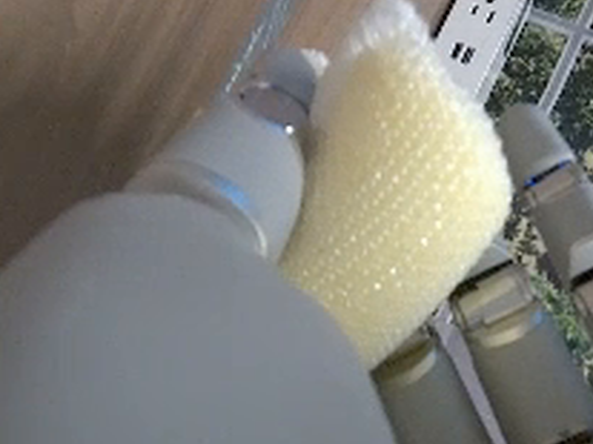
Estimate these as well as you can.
Between the spot at 52,138 and the spot at 585,90, which is nearer the lens?
(1) the spot at 52,138 (2) the spot at 585,90

1

Can you tell how far the spot at 7,47 is from the camera?
(1) 2.9 inches (2) 5.7 inches

2

Could you estimate how far the spot at 18,127 is from the camera?
(1) 29.4 inches (2) 13.3 inches (3) 64.6 inches (4) 6.1 inches

4

Estimate how far from the lens the spot at 73,87 is.
(1) 6.5 inches (2) 9.4 inches

1

Estimate the distance between the camera and the spot at 141,15.
(1) 4.3 inches (2) 7.0 inches

2

distance camera the spot at 525,41
(1) 21.1 inches (2) 42.7 inches (3) 5.1 inches (4) 10.4 inches

1

I'm wondering how far the spot at 52,138 is from the spot at 73,87.
(1) 1.0 inches (2) 0.5 inches

2

